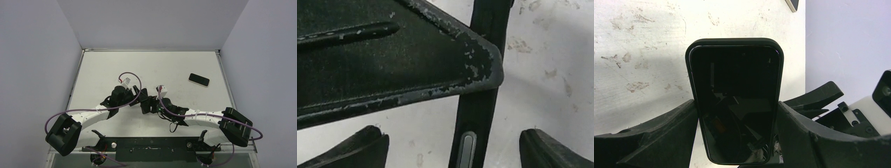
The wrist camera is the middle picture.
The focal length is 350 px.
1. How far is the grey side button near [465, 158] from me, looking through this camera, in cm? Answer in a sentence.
The distance between the lens and the grey side button near [465, 158] is 11.5 cm.
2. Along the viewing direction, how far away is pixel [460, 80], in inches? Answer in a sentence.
Pixel [460, 80] sits 4.2 in from the camera.
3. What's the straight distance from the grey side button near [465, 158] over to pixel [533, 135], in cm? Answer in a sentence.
The grey side button near [465, 158] and pixel [533, 135] sit about 3.1 cm from each other.
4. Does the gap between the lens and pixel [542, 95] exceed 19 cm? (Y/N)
Y
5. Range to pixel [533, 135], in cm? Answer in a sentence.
Pixel [533, 135] is at a depth of 13.0 cm.
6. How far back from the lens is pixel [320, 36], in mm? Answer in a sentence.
Pixel [320, 36] is at a depth of 103 mm.
